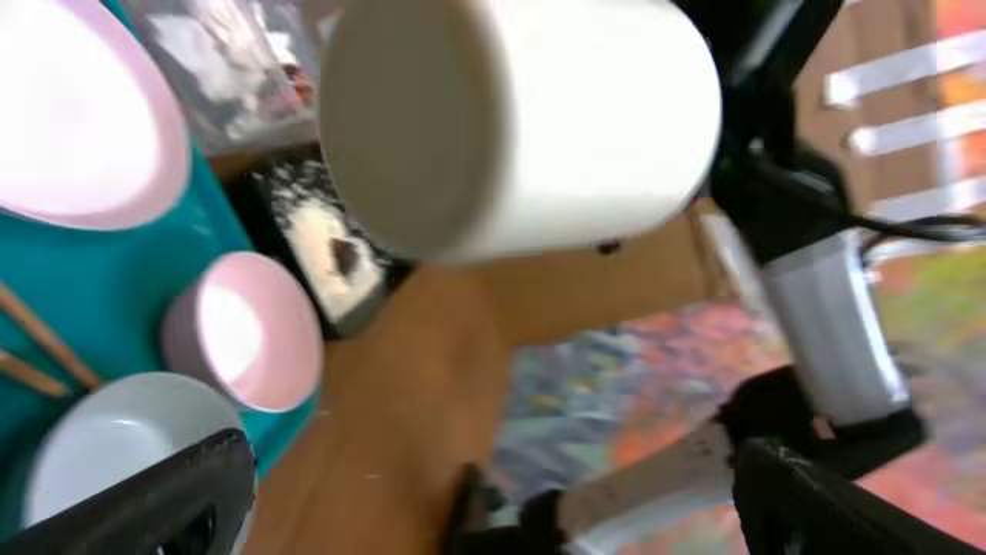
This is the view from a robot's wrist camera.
1. if the hand moves 0.5 m straight ahead, does it still fall short of the bowl at column 241, row 333
Return a boolean.
False
2. How far ahead of your fingertips is the teal tray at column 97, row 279, counting only the way the gripper faces (m)? Tell me briefly.
0.204 m in the pointing direction.
3. Find the gripper displacement, left-right and up-down in the camera view, that aligns it with the white cup. Report lengths in m. Tell me briefly.
Go 0.005 m to the right and 0.060 m up.
4. Tell me the along-axis distance from the gripper's tips to the white cup. Report lengths in m. Tell me briefly.
Around 0.019 m forward.
